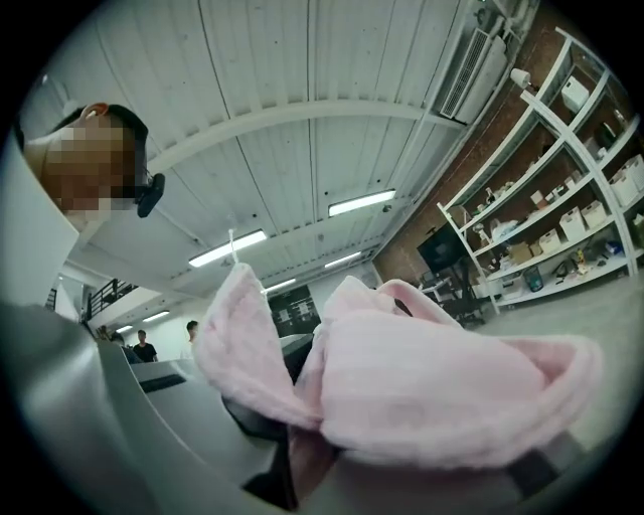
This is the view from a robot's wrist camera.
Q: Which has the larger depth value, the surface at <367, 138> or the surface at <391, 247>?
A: the surface at <391, 247>
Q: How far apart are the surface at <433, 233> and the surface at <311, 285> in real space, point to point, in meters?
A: 4.21 m
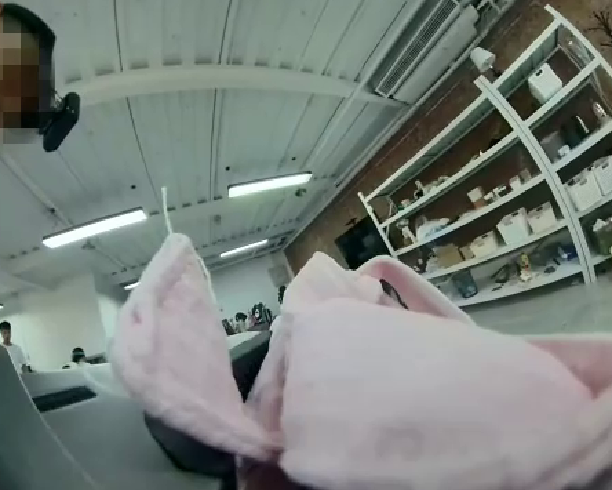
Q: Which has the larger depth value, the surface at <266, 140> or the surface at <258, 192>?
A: the surface at <258, 192>
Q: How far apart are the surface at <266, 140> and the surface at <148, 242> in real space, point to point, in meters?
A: 3.01 m
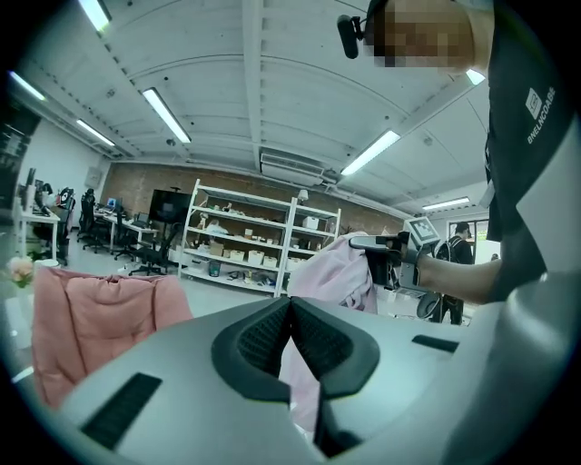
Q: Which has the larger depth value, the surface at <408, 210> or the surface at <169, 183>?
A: the surface at <408, 210>
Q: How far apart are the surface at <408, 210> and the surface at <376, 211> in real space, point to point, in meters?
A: 1.28 m
